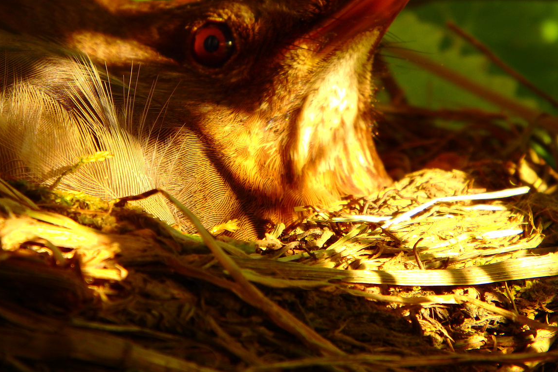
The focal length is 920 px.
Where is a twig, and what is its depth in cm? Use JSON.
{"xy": [257, 294], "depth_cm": 14.2}
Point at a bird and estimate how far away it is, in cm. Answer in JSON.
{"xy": [153, 89], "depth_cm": 17.9}
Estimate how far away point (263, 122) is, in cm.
18.5
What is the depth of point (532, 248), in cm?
16.6
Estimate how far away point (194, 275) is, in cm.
14.3
